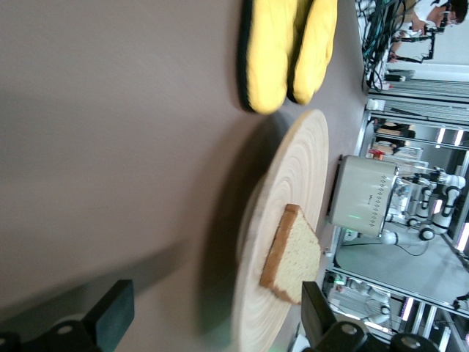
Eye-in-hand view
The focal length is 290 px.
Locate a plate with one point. (289, 191)
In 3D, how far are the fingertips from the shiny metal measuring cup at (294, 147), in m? No shiny metal measuring cup in view
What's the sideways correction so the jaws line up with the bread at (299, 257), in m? Right: 0.085 meters
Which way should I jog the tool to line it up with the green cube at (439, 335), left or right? Green cube not found
